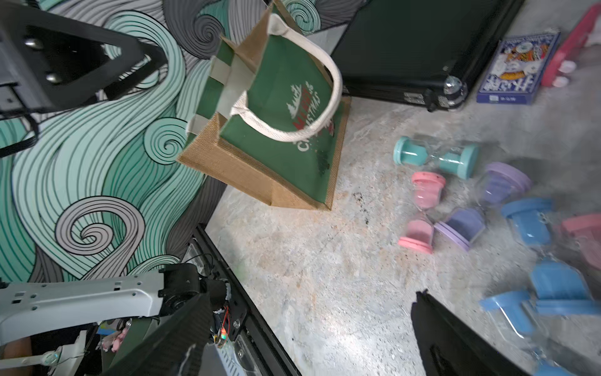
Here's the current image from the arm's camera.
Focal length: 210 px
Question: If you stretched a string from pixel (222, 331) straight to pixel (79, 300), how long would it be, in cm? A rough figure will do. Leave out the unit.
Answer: 25

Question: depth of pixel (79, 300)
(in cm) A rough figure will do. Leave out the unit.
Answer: 32

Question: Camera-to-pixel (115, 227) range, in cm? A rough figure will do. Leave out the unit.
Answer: 60

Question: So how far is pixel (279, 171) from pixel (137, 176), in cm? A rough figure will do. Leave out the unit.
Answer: 51

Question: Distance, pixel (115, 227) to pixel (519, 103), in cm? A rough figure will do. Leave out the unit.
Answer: 91

